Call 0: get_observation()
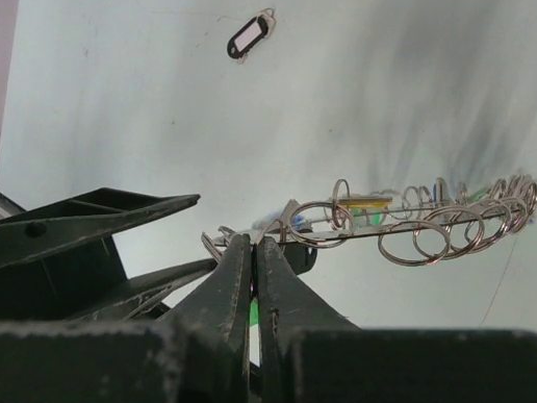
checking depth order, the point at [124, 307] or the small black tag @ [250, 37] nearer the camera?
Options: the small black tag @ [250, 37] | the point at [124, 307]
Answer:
the point at [124, 307]
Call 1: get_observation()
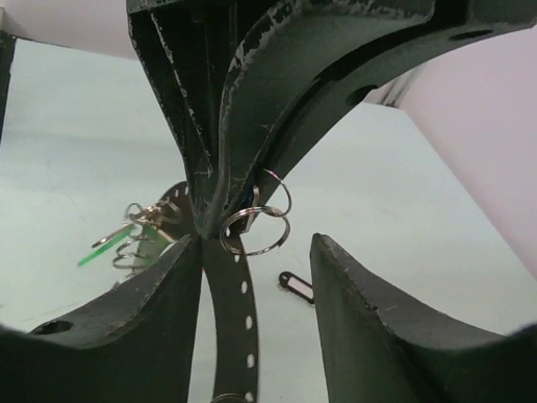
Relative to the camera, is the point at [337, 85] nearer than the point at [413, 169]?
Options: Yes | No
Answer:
Yes
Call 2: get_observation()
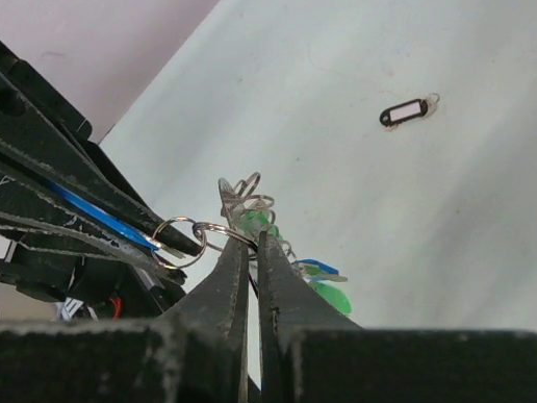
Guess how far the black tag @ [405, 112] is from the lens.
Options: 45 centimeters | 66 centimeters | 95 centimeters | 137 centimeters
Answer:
45 centimeters
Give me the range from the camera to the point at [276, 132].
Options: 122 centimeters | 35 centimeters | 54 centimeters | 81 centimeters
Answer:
54 centimeters
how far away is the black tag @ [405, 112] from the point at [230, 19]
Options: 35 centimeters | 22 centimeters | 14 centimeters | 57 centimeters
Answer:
35 centimeters
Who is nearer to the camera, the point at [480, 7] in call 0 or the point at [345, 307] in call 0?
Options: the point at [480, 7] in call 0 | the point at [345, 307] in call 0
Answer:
the point at [480, 7] in call 0
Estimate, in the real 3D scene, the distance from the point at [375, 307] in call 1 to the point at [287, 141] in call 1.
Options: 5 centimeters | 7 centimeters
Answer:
5 centimeters
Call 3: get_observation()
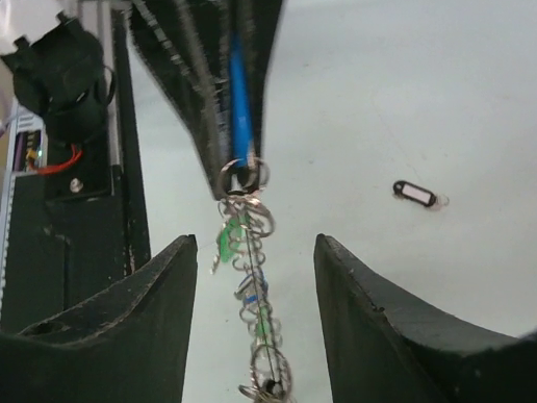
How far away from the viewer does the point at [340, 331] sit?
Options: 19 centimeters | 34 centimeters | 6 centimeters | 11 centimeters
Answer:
11 centimeters
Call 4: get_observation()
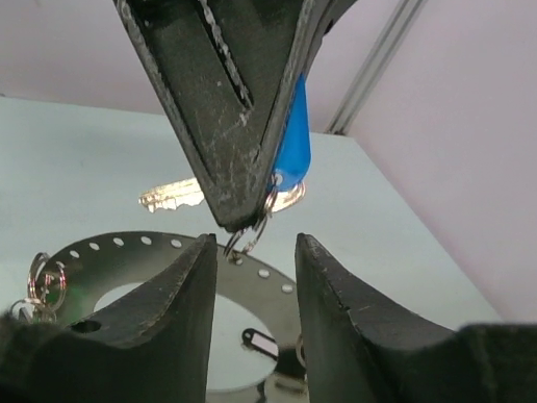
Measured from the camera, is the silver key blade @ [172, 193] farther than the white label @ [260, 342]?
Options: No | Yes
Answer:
No
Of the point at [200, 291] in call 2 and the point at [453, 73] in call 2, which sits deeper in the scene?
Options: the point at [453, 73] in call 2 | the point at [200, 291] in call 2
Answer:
the point at [453, 73] in call 2
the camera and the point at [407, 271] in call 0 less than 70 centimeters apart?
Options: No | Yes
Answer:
Yes
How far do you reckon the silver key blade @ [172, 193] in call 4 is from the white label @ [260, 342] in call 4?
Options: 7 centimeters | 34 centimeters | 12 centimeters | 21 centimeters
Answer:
34 centimeters
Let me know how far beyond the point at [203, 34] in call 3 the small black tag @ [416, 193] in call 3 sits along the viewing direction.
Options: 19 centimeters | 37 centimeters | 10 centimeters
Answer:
37 centimeters
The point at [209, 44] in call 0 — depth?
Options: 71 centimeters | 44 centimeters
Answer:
44 centimeters
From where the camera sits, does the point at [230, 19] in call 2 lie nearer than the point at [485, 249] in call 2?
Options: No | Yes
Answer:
No
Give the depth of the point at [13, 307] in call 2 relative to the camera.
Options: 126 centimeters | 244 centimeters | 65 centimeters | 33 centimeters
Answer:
65 centimeters
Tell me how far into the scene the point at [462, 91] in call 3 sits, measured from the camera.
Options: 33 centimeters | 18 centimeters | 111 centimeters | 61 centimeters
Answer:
61 centimeters
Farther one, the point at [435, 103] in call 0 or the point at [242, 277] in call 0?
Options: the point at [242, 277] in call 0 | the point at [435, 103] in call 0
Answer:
the point at [435, 103] in call 0
